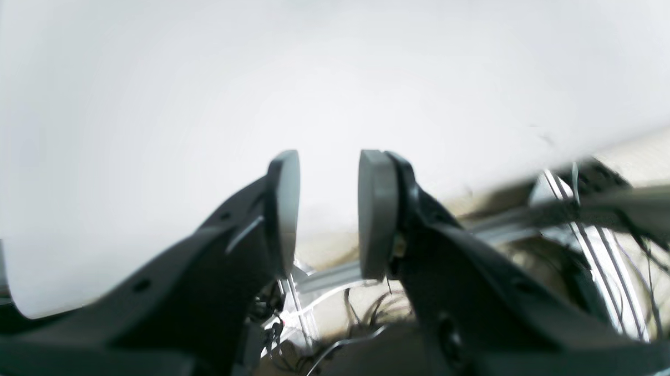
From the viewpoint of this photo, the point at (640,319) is 663 mm away.
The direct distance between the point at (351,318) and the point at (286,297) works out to 221 mm.
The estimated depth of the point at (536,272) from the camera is 777 mm.
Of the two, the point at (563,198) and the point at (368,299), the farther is the point at (368,299).
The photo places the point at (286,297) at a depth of 982 mm.
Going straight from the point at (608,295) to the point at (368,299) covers 598 mm.
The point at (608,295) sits 681 mm from the camera.
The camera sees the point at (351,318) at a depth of 974 mm.
